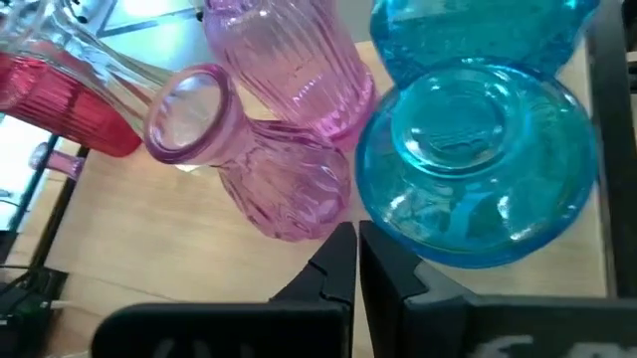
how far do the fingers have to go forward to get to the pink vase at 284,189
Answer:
about 0.037 m
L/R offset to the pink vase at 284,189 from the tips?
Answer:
left by 0.029 m
